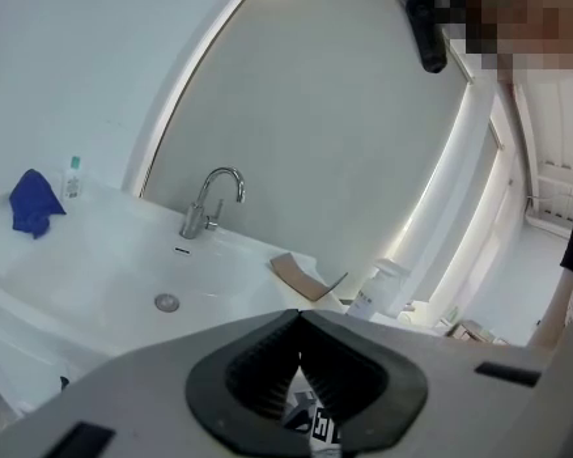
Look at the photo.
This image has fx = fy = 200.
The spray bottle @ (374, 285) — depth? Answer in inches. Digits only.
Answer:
16.7
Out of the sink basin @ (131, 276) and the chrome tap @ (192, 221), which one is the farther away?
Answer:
chrome tap
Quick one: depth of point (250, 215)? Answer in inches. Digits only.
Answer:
35.6
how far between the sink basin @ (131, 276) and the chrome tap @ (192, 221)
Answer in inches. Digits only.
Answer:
9.4
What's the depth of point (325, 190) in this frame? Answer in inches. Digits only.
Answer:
38.7
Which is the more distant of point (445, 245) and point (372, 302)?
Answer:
point (445, 245)
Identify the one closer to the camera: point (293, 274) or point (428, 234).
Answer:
point (293, 274)
